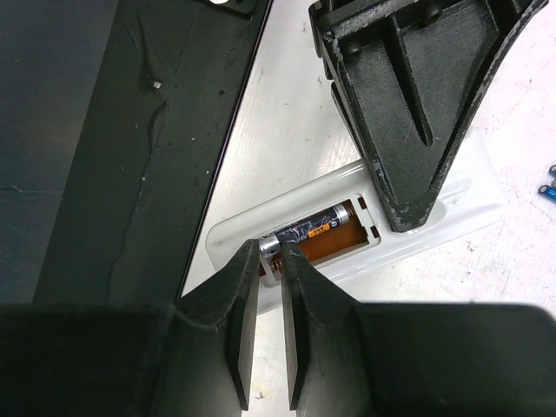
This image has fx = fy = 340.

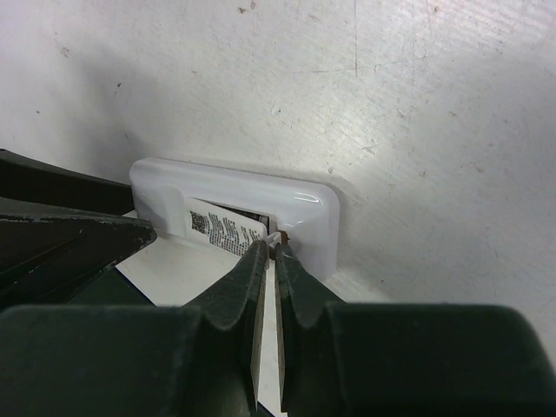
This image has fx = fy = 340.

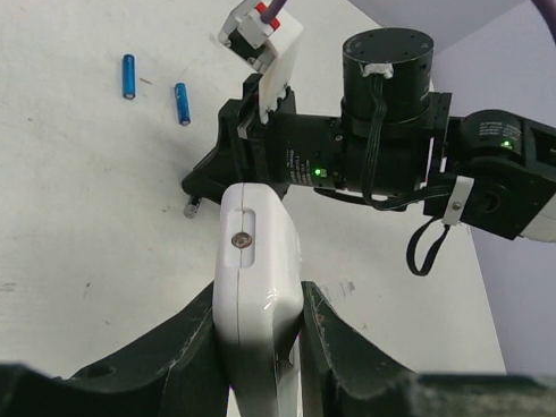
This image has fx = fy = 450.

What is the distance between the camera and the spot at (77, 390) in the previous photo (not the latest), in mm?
29
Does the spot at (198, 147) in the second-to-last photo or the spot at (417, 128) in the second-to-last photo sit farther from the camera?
spot at (198, 147) in the second-to-last photo
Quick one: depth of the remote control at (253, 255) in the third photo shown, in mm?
106
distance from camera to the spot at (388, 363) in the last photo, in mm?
79
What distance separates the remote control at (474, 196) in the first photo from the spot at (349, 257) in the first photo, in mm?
56
